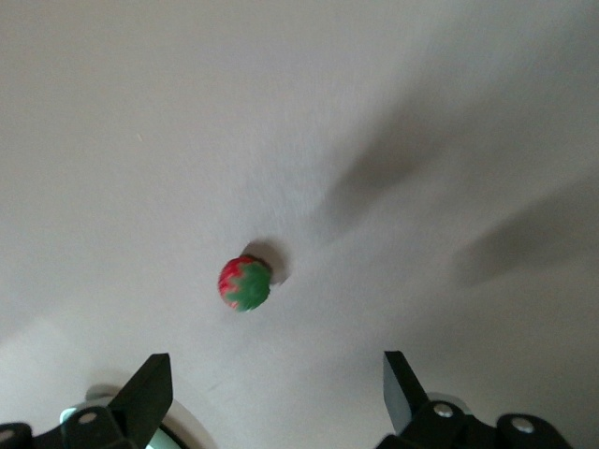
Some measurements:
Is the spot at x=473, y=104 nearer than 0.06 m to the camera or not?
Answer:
nope
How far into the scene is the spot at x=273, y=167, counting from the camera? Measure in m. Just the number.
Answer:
0.189
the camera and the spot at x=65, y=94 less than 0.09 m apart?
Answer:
nope
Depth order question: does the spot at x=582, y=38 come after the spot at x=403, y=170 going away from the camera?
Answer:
nope
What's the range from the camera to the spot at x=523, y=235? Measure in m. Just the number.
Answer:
0.159
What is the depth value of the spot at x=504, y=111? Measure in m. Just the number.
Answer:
0.141
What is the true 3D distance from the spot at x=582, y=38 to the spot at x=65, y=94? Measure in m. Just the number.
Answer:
0.261
